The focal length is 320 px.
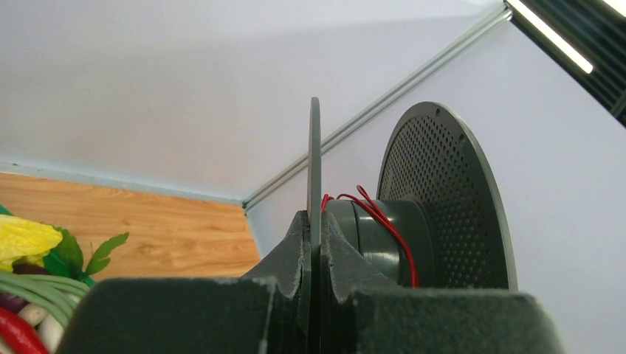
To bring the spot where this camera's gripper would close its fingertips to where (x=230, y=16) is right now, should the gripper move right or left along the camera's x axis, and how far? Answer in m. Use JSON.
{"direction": "left", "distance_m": 0.147}

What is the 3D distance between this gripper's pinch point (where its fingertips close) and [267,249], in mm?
954

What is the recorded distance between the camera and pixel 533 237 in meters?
0.703

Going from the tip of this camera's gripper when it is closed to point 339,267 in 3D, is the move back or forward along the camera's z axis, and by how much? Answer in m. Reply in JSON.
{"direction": "back", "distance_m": 0.066}

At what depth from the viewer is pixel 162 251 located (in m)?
0.727

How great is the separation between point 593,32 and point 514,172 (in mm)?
2932

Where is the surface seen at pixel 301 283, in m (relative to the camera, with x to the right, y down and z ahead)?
(-0.004, 0.023, 0.071)

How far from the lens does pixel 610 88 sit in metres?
2.808

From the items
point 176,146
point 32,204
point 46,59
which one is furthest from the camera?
point 176,146

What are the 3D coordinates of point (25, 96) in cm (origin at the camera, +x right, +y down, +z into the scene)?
(-46.4, -13.2, 49.9)

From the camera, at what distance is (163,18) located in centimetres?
49.1

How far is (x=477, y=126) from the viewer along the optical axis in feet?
2.631

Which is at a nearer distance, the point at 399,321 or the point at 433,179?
the point at 399,321

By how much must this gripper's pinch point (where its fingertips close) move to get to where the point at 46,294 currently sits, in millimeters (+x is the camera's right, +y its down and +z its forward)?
(-367, 138, 277)

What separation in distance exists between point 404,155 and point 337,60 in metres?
0.608

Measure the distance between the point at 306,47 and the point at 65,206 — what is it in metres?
0.572

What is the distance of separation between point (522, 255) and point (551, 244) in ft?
0.200

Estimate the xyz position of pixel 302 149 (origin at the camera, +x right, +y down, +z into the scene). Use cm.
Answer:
(-5.1, -9.5, 99.5)

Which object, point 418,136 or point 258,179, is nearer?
point 418,136

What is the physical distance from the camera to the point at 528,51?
30.28 inches

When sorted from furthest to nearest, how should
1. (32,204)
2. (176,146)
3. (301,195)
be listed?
(301,195), (176,146), (32,204)

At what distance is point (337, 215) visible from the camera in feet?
0.537

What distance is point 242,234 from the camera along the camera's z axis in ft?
3.236

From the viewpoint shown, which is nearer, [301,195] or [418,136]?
[418,136]

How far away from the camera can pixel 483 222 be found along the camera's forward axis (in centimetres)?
11.6

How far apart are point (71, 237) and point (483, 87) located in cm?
93.0

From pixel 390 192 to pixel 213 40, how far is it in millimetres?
492
